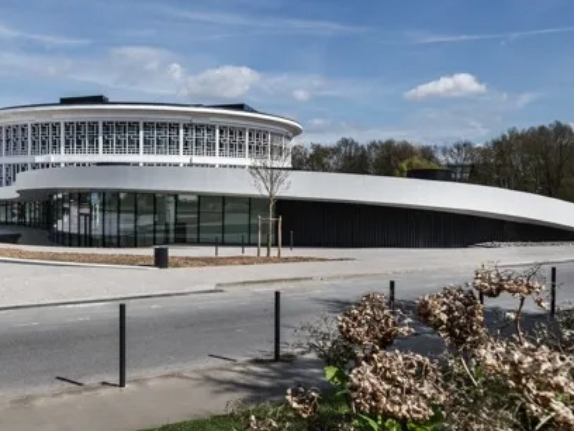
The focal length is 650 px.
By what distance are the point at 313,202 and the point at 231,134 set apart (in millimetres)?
32434

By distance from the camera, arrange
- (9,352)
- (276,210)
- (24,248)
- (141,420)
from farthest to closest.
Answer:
(276,210) → (24,248) → (9,352) → (141,420)

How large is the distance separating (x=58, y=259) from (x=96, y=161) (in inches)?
1534

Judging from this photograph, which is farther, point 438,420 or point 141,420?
point 141,420

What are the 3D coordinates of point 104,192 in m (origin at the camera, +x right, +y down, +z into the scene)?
(-10.92, -1.39, 37.79)

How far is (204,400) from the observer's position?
849 centimetres

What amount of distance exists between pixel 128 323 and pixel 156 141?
52531 millimetres

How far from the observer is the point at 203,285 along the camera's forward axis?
20453 mm

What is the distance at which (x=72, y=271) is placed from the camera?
23487mm

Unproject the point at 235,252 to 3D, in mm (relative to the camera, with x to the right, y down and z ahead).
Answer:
(-2727, 1941, 33745)

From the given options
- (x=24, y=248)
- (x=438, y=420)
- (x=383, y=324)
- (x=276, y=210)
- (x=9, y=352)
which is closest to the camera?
(x=438, y=420)

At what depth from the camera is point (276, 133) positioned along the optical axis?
76.4m

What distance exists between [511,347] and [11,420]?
6985 millimetres

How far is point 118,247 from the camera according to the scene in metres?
37.4

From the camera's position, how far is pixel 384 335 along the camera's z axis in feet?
9.47

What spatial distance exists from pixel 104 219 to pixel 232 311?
24.2m

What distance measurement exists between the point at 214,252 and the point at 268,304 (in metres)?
15.8

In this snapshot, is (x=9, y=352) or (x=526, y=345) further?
(x=9, y=352)

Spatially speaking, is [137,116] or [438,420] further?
[137,116]

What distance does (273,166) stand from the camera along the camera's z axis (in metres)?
34.2

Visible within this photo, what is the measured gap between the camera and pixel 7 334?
12.5 meters

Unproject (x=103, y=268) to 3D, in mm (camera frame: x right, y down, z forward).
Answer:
(-7281, 2102, 24999)

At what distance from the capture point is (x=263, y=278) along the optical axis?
22.5 metres
